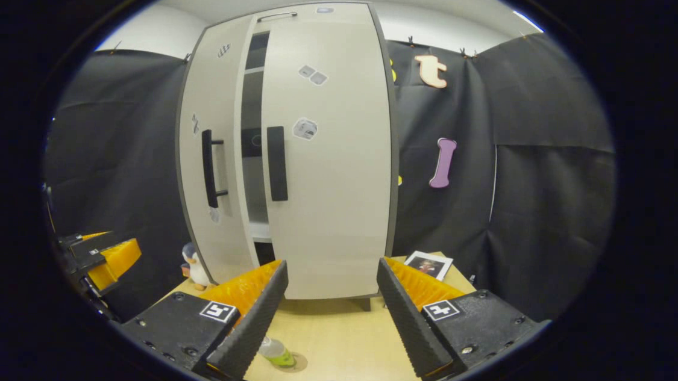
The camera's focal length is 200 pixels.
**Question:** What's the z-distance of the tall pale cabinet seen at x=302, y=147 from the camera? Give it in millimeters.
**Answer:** 338

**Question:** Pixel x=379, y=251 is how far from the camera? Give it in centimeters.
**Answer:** 42

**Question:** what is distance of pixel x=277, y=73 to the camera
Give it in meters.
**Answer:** 0.29

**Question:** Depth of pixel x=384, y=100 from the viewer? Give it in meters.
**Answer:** 0.34

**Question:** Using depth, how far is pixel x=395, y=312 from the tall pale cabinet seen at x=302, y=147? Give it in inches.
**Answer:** 13

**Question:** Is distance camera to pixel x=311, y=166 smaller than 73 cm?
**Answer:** yes

